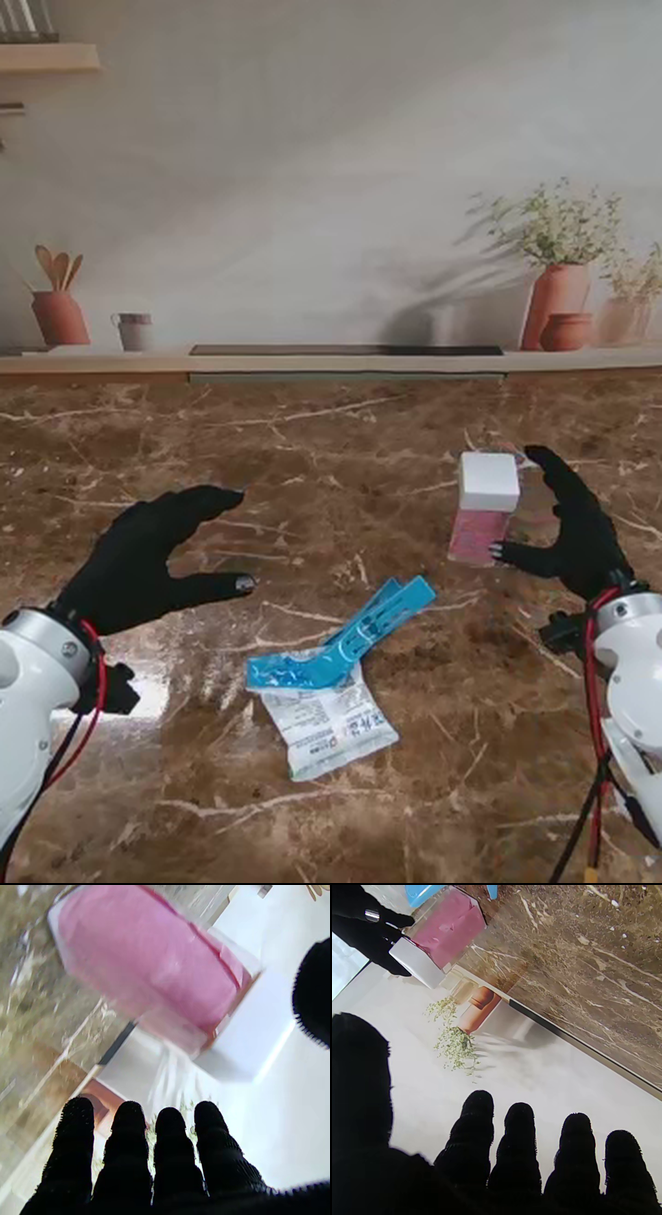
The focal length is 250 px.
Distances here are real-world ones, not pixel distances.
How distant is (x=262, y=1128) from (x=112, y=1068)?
0.36 metres

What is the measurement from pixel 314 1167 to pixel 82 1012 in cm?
59.0

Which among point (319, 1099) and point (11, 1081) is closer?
point (11, 1081)

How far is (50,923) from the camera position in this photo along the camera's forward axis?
137 mm

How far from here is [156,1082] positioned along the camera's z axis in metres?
0.55

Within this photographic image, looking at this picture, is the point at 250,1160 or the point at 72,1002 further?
the point at 250,1160

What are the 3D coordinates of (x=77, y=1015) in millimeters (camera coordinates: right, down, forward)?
(-82, -32, 244)

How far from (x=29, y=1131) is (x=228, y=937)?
0.56 m

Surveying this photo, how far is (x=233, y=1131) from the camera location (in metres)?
0.55

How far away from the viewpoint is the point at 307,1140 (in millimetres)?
547

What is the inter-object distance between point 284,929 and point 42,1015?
2.052 ft

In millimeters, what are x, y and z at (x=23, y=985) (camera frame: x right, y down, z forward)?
(-82, -38, 151)

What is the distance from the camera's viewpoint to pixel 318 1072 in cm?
56.8

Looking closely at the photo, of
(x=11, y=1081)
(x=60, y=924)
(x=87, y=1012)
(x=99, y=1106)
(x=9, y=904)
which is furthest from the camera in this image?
(x=99, y=1106)

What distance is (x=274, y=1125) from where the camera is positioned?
552mm

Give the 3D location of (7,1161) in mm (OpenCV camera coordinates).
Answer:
(-210, 150, 352)

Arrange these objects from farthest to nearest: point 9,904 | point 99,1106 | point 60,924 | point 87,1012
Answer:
point 99,1106, point 87,1012, point 60,924, point 9,904

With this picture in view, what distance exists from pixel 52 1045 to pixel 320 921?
0.68m

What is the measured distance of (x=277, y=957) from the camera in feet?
1.94

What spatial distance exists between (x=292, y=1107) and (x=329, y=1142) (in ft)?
0.38

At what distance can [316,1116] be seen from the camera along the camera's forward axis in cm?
55.4

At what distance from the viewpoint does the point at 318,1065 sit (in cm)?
57.0

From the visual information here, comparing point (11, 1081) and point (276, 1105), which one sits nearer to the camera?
point (11, 1081)
